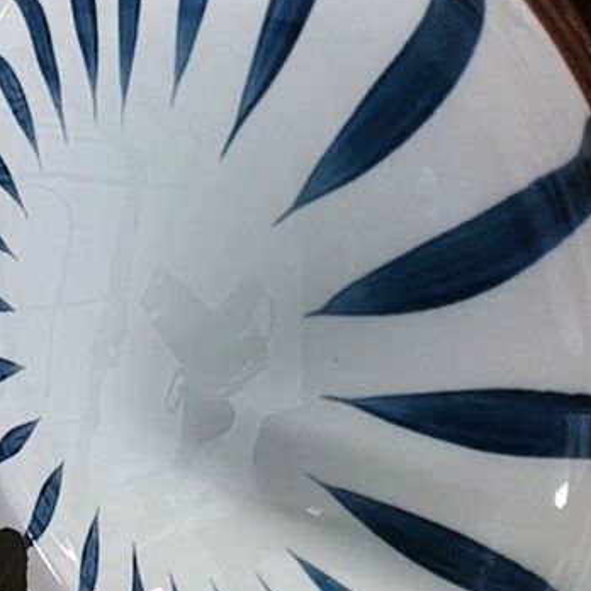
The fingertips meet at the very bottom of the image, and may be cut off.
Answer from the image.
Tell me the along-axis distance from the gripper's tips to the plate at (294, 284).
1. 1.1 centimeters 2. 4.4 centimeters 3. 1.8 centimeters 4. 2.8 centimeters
2.
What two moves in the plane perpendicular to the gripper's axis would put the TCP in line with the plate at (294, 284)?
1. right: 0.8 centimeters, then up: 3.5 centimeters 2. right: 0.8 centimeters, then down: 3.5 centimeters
1.
